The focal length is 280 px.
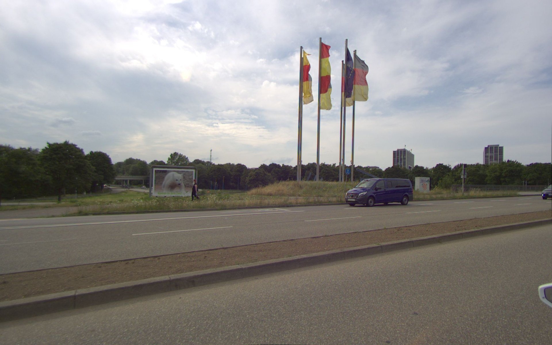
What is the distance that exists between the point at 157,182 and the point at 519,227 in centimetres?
5393

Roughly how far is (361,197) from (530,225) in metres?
9.97

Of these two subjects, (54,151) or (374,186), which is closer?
(374,186)

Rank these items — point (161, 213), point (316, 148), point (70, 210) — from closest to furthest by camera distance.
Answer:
1. point (161, 213)
2. point (70, 210)
3. point (316, 148)

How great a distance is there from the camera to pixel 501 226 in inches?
331

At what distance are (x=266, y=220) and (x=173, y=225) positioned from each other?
331 cm

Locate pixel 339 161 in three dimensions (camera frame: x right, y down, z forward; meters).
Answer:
(9.55, -1.98, 44.32)

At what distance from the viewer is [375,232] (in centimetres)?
711

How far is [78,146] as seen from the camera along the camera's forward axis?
65.7 metres

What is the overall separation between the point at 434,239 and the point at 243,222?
602 cm

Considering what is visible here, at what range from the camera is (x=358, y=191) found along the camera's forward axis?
1914 centimetres

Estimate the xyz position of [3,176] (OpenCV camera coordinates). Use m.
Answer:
(-47.28, 0.41, 48.67)

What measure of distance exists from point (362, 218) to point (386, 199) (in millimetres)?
9449

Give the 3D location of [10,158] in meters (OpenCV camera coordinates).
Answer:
(-46.40, -2.66, 49.06)

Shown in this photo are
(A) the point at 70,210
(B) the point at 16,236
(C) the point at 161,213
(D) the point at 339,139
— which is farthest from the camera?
(D) the point at 339,139

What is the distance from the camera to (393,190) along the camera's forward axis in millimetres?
19696

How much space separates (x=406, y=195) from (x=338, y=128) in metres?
25.2

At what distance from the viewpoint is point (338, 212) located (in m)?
13.2

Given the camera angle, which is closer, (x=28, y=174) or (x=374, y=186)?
(x=374, y=186)

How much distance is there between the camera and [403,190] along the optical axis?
797 inches

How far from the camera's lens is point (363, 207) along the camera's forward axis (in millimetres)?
16337

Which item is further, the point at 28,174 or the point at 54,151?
the point at 54,151

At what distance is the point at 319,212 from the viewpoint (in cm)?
1324
